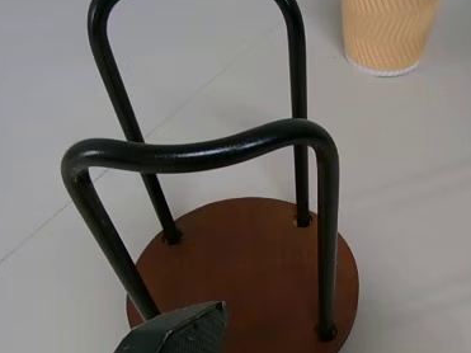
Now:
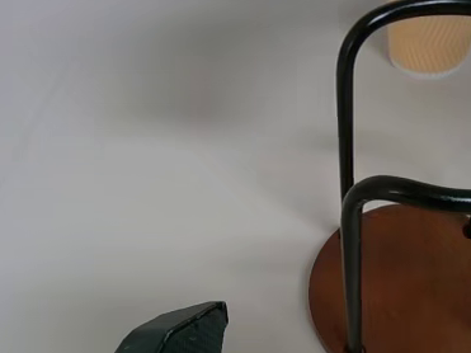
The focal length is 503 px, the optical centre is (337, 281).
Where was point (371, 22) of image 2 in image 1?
moved
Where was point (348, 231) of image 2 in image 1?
moved
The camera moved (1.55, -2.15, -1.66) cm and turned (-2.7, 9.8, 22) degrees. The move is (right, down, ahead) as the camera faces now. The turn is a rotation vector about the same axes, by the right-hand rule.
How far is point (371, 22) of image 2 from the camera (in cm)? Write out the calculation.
In image 1: it moved, so can't triangulate
Depth ≈ 16.1 cm
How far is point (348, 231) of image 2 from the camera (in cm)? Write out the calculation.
In image 1: it moved, so can't triangulate
Depth ≈ 14.6 cm
